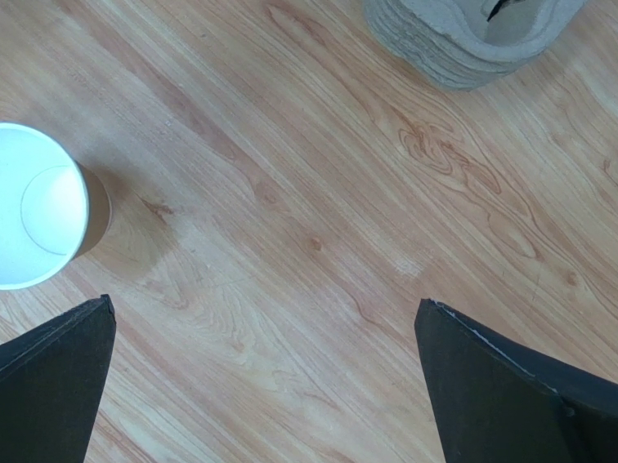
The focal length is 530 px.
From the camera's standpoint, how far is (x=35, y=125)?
35.5cm

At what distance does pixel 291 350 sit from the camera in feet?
1.219

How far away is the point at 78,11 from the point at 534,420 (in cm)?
38.1

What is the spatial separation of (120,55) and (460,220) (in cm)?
26.4

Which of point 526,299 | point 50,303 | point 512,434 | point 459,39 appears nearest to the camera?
point 512,434

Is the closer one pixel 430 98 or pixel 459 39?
pixel 459 39

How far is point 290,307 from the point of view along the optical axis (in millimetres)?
371

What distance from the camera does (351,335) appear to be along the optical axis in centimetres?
37.5

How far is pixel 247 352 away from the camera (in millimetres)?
369

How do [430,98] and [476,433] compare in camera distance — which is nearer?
[476,433]

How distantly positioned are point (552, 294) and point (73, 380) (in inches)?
13.92

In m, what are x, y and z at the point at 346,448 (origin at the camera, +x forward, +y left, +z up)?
(0.375, -0.026, -0.156)

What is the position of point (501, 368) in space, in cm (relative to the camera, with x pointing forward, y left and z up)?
(9.8, -3.5, -2.5)

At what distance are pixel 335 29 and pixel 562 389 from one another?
1.087 feet

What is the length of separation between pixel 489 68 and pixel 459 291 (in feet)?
0.525

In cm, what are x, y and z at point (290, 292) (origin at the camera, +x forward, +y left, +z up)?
(37.1, 1.4, -4.3)

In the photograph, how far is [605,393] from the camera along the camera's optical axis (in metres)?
0.084

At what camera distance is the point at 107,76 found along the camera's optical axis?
35.9cm

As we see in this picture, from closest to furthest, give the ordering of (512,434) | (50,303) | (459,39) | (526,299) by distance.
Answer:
(512,434) → (459,39) → (50,303) → (526,299)

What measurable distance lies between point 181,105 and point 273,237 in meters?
0.112

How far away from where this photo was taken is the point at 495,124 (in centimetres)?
38.2

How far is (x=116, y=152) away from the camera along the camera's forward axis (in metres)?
0.360
